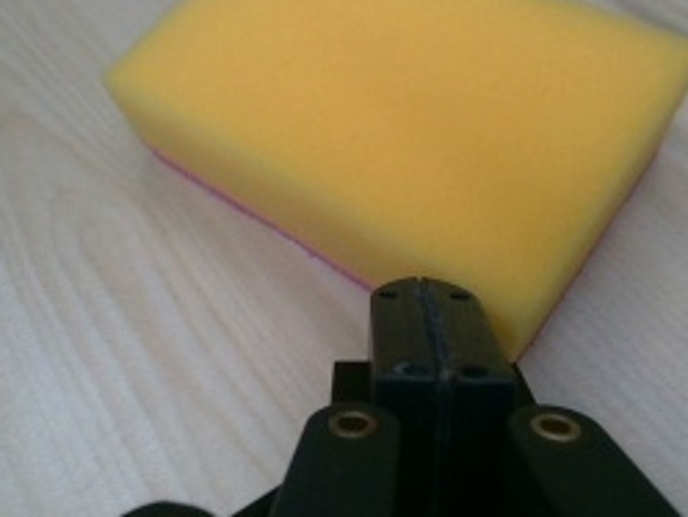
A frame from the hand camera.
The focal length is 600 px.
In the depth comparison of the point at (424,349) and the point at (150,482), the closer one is the point at (424,349).
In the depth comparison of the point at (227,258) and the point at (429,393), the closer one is the point at (429,393).
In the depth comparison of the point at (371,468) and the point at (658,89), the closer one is the point at (371,468).
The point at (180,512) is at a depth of 60 mm.
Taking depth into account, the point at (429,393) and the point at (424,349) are 7 mm apart.
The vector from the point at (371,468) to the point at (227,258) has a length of 90 mm.
